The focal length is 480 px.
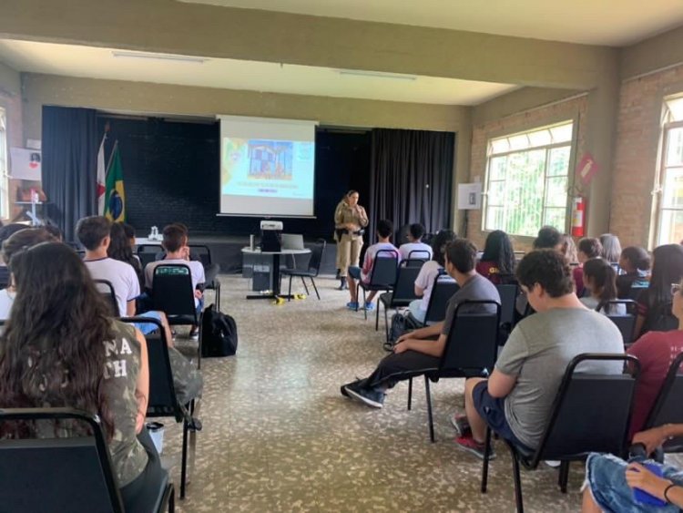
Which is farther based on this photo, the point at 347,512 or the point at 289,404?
the point at 289,404

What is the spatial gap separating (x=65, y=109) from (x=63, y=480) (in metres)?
8.15

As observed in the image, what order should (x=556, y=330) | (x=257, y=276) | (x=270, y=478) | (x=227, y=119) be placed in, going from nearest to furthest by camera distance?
(x=556, y=330), (x=270, y=478), (x=257, y=276), (x=227, y=119)

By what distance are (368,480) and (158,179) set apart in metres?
7.81

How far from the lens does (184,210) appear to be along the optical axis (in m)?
8.94

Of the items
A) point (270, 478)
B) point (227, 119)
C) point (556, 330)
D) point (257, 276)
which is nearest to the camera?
point (556, 330)

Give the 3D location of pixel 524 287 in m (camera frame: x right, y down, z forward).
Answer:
(0.73, 0.12, 1.92)

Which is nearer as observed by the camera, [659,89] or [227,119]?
[659,89]

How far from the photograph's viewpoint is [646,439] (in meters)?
1.67

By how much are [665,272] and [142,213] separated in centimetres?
821

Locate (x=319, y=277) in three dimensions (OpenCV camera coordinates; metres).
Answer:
(-0.37, 0.35, 8.09)

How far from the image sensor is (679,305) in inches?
69.1

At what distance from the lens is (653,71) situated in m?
4.98

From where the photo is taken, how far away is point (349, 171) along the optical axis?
373 inches

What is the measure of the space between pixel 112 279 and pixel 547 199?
596 centimetres

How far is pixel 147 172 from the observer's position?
8.72 metres

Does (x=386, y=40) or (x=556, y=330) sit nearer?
(x=556, y=330)

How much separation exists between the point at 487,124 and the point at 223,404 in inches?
273

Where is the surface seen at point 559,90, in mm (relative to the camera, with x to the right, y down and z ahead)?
(2858, -2172, 6344)

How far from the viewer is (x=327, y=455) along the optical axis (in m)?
2.39

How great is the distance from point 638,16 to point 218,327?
473 cm

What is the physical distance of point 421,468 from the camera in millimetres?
2297

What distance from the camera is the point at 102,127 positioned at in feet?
27.3
